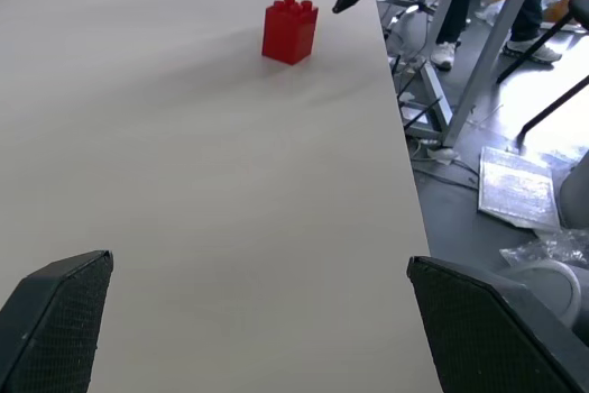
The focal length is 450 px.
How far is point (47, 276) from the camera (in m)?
0.08
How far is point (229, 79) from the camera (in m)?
0.34
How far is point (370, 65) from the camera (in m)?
0.36
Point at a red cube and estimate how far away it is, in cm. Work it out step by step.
Pixel: (288, 32)
Endpoints: (264, 26), (313, 33)
Apparent size = √((313 - 264)² + (33 - 26)²) = 49 px
Real size ≈ 4.0 cm
Distance from the camera = focal length · real size / apparent size = 450 · 4.0 / 49 = 36.7 cm
